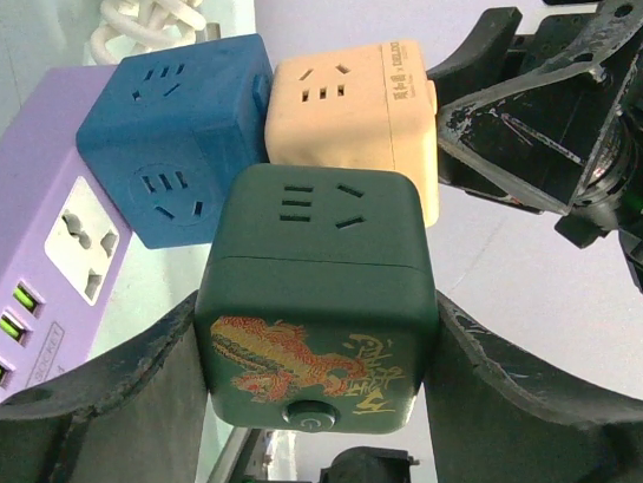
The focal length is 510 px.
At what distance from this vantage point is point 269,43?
25.70 inches

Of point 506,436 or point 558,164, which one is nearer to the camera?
point 506,436

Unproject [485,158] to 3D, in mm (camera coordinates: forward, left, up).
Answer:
(208, -68, 34)

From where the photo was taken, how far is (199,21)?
0.833 feet

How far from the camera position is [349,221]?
0.13 metres

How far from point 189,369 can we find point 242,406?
0.03 metres

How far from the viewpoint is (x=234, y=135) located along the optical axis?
0.17m

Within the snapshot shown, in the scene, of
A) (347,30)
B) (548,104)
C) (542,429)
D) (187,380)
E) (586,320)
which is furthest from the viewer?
(586,320)

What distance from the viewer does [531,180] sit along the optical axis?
8.69 inches

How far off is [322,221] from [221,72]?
8.3 centimetres

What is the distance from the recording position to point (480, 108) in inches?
7.87

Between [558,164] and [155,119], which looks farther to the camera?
[558,164]

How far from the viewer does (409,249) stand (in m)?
0.13

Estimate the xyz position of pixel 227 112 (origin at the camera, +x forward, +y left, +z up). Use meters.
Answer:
(0.166, 0.031, 0.042)

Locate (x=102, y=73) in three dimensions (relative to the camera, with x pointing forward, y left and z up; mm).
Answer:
(197, 85, 65)

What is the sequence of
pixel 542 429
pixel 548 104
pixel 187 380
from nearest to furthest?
1. pixel 542 429
2. pixel 187 380
3. pixel 548 104

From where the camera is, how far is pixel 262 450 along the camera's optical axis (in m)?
0.49

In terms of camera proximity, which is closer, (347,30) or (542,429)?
(542,429)

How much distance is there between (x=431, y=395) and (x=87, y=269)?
123 millimetres

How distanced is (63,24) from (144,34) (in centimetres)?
3.4

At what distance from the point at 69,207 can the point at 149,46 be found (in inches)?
4.29

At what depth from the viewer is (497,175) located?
0.711 feet

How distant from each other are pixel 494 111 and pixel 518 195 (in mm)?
46
